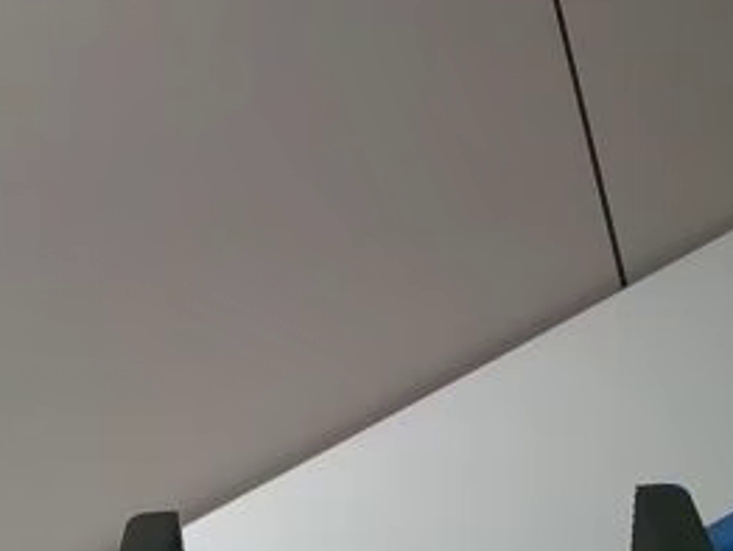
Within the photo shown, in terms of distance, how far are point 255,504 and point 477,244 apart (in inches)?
7.25

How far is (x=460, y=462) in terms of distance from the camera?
0.551 metres

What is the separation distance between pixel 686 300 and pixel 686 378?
0.083 metres

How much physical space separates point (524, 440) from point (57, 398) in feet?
0.742

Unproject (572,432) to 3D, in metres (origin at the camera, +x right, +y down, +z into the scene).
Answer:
(0.100, 0.075, 0.547)

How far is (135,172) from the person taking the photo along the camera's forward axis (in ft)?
1.701

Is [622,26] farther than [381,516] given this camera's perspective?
Yes

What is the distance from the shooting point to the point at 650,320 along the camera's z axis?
62.2 cm

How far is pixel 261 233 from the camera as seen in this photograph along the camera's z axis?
556 mm

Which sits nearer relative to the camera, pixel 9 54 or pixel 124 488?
pixel 9 54

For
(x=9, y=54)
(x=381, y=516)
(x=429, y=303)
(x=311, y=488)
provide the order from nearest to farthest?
(x=9, y=54), (x=381, y=516), (x=311, y=488), (x=429, y=303)

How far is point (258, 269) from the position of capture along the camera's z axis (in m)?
0.561

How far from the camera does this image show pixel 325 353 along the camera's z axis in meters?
0.590

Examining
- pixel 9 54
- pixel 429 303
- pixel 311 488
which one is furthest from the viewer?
pixel 429 303

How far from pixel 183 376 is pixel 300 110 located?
145 millimetres

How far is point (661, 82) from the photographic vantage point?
25.59 inches

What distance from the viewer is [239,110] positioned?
535 mm

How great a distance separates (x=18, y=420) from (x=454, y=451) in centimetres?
21.1

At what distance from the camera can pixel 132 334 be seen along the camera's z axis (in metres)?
0.537

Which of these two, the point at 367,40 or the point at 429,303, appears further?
the point at 429,303

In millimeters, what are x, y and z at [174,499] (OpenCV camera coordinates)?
(-97, 112, 568)

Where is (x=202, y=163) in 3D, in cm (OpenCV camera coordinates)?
(-8.0, -5.5, 53.3)

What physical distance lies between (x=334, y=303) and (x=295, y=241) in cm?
4.2
